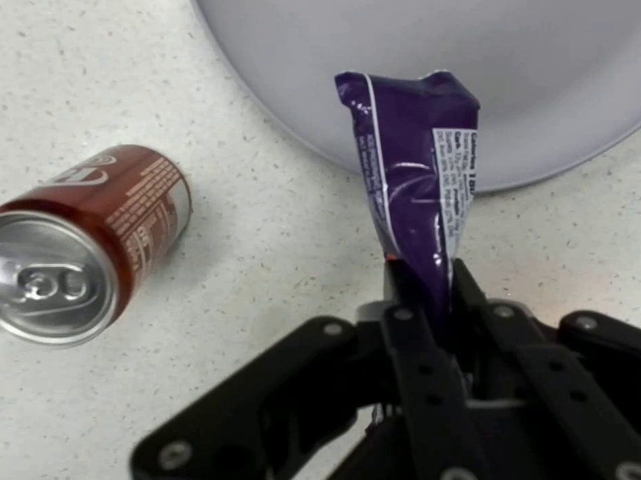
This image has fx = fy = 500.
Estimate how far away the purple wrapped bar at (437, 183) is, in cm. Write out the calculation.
Actual size ≈ 3.3 cm
Edges: (369, 203), (475, 173)
Size in the image = √((475 - 369)² + (203 - 173)²) = 110 px
Distance from the camera = focal length · actual size / size in the image = 500 · 3.3 / 110 = 15.0 cm
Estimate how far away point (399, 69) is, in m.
0.244
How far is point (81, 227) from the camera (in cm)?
16.8
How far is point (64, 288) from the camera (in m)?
0.174
